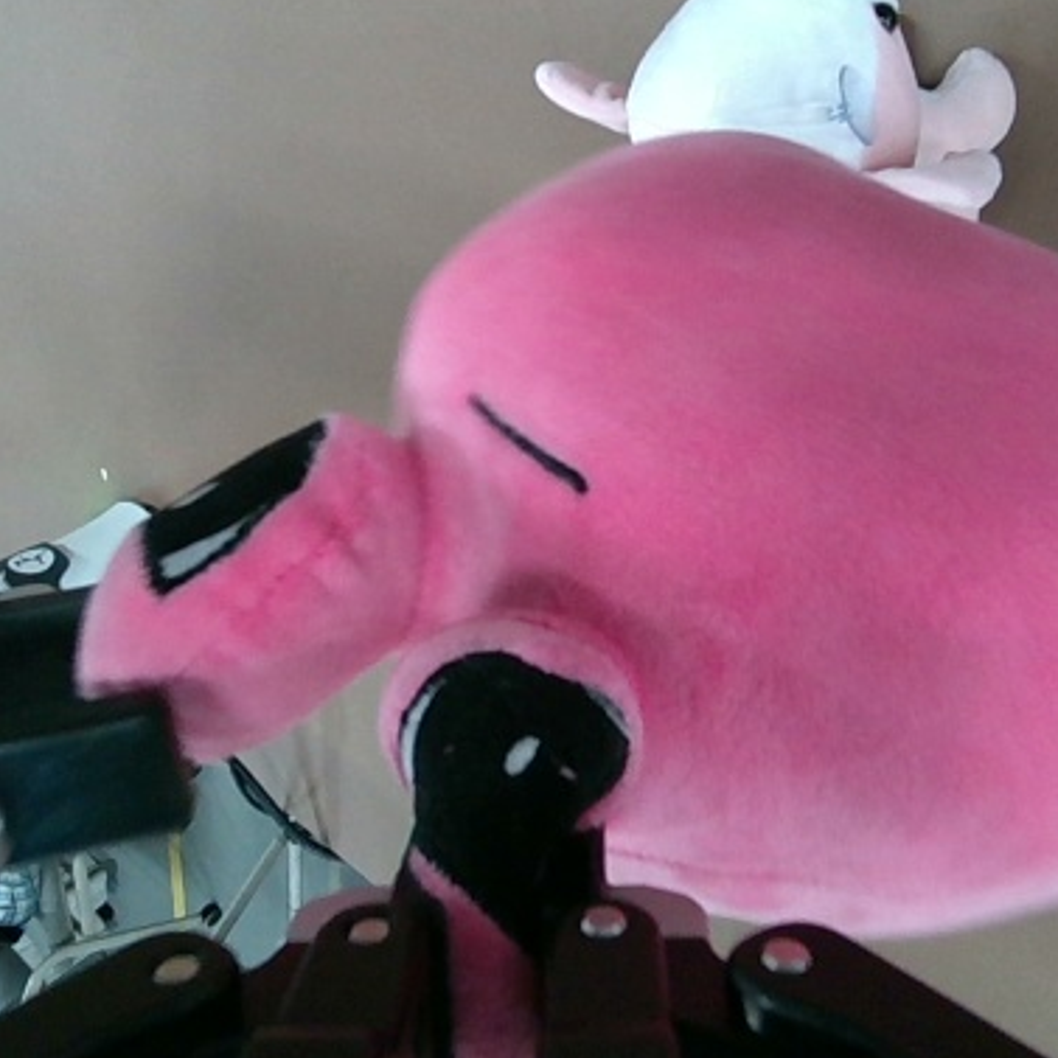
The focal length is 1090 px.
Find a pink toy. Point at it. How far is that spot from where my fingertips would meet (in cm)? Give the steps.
Where the fingertips would meet: pixel (513, 837), depth ≈ 16.4 cm
Pink toy: pixel (781, 472), depth ≈ 14.4 cm
Forward = object depth - fingertip depth = 14.4 - 16.4 = -2.0 cm
Right of the fingertips ≈ 3.7 cm
Down from the fingertips ≈ -5.6 cm
Straight-line distance = √(forward² + right² + down²) = √((-2.0)² + 3.7² + (-5.6)²) = 7.0 cm
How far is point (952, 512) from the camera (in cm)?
14.4
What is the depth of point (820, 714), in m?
0.15
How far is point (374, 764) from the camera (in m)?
0.92
